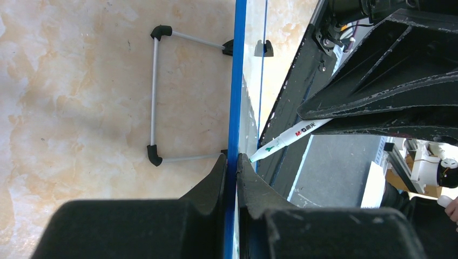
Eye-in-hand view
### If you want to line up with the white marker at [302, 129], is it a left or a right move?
Right, as far as I can tell.

